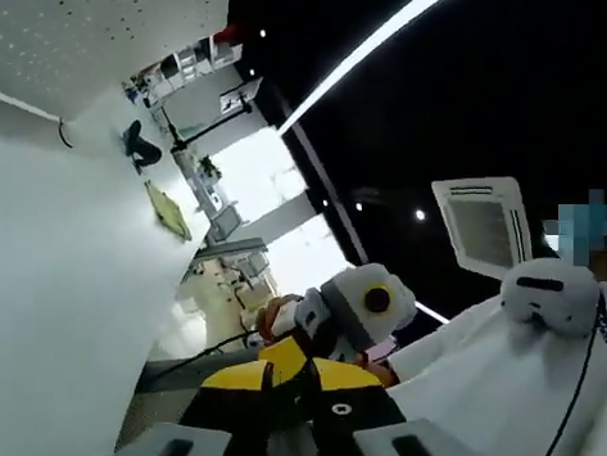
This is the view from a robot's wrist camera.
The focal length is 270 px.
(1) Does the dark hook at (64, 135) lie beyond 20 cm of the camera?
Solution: yep
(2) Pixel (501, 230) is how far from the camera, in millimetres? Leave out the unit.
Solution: 1736
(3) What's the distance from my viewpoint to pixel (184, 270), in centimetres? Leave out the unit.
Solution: 71.5
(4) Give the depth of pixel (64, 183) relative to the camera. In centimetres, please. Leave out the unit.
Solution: 29.7
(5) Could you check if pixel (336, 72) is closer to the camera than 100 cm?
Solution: nope
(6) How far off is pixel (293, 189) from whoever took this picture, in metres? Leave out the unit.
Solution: 5.963
